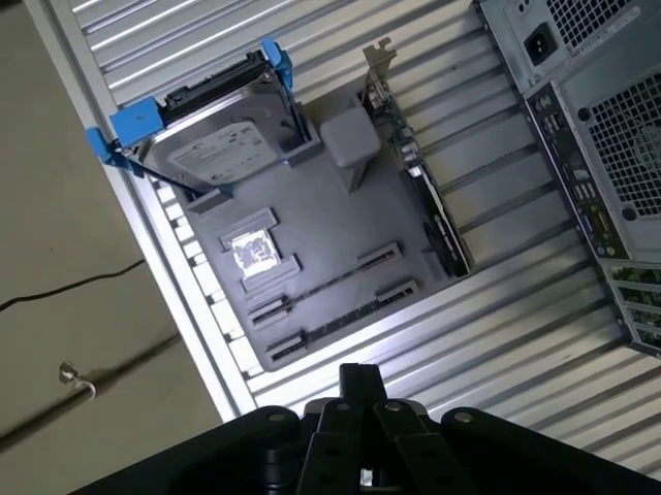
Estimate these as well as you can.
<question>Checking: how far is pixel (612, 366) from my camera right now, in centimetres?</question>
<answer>37.8</answer>
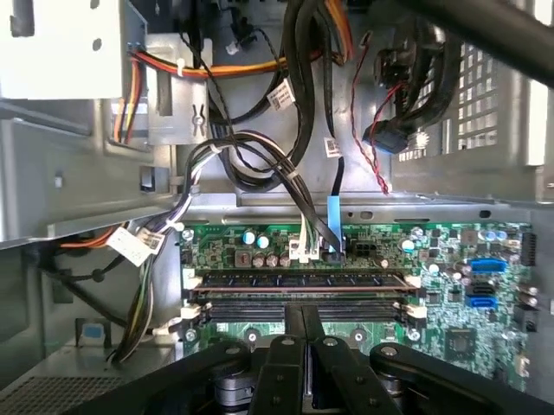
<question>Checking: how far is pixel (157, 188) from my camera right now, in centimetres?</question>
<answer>23.9</answer>
